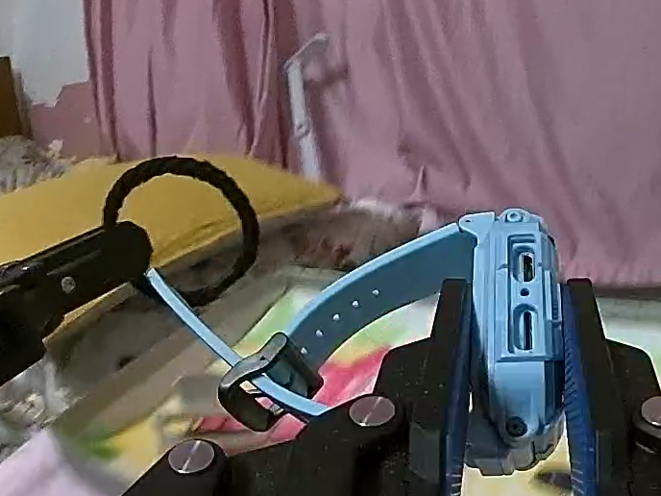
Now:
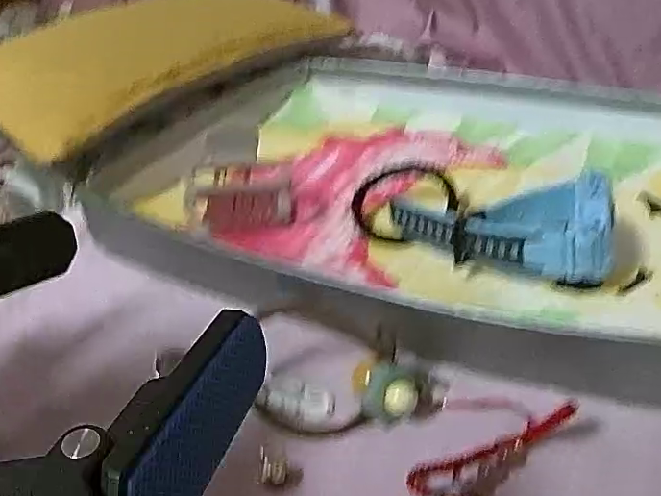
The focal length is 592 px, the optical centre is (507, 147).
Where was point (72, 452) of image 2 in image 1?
on the gripper
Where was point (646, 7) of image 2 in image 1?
[639, 151]
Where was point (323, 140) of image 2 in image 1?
hidden
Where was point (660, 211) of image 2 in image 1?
out of view
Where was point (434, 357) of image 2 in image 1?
out of view
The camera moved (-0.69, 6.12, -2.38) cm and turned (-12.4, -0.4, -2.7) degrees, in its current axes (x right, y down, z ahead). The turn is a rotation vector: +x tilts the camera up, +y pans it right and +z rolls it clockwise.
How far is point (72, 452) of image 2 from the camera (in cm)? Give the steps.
Same point in image 1: it moves with the camera, so can't triangulate
Depth by eye ~ 5.7 cm
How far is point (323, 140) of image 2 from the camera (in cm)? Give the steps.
Same point in image 1: hidden, so can't triangulate
Depth by eye ~ 40.4 cm
